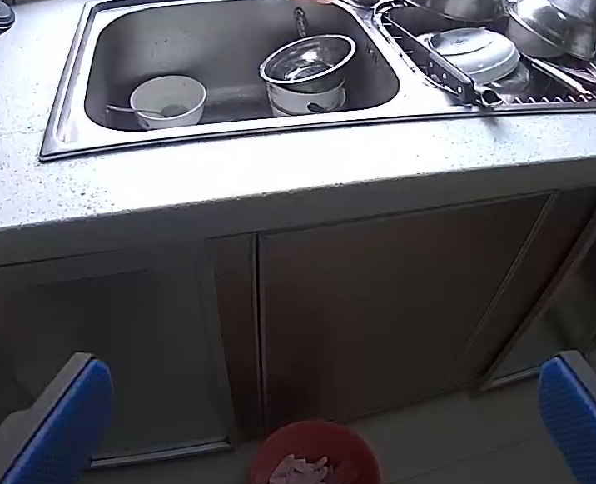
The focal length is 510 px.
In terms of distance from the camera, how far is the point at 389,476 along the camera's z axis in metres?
0.95

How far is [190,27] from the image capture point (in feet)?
2.52

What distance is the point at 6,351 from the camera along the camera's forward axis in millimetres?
547

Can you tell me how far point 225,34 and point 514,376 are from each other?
898 millimetres

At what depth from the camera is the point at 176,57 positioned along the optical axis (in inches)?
31.37

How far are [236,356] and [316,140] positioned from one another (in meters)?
0.34

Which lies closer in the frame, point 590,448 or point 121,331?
point 590,448

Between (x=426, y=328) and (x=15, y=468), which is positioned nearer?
(x=15, y=468)

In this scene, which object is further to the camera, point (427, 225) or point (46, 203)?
point (427, 225)

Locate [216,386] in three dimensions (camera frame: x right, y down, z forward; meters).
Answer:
(-0.123, 0.215, 0.734)

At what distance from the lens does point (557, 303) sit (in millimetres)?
820

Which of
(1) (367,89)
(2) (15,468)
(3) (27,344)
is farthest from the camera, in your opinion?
(1) (367,89)

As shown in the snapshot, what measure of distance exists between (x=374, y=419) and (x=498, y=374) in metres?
0.28

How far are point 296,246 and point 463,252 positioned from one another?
0.736 feet

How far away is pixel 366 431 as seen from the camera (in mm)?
1021

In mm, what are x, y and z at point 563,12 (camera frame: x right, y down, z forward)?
(410, -351, 655)

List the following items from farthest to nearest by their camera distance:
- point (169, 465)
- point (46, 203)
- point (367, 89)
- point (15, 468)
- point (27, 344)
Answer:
1. point (169, 465)
2. point (367, 89)
3. point (27, 344)
4. point (46, 203)
5. point (15, 468)

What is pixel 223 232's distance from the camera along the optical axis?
46.1 centimetres

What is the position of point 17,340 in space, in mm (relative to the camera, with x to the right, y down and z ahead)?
(-333, 120, 533)

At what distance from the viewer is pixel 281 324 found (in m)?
0.65

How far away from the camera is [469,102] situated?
545 mm

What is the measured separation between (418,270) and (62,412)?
0.57 m

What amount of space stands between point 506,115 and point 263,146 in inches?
11.11
